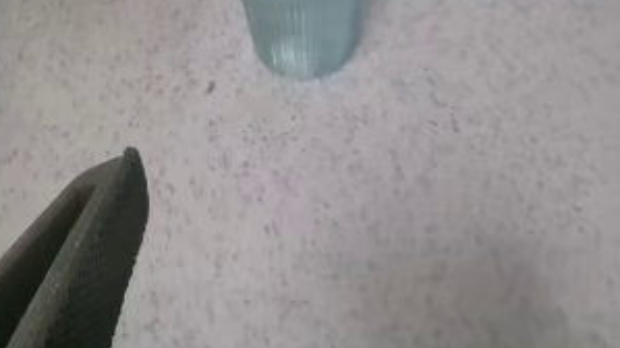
- proximity winner the spot at pixel column 11, row 42 vs the spot at pixel column 173, row 313: spot at pixel column 173, row 313
- camera range to the spot at pixel column 444, row 334 (centimeters): 38.1
- camera range to the spot at pixel column 567, row 191 (centimeters): 42.2
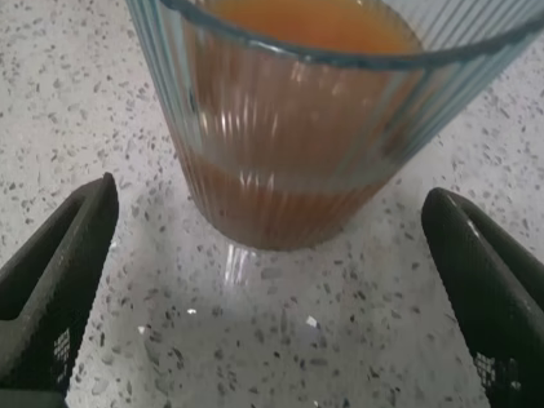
- proximity winner the spot at pixel column 265, row 80 vs the spot at pixel column 269, row 155: spot at pixel column 265, row 80
- camera range to the spot at pixel column 403, row 267 (centimeters): 16.1
- camera range to the spot at pixel column 262, row 125 (centimeters): 7.7
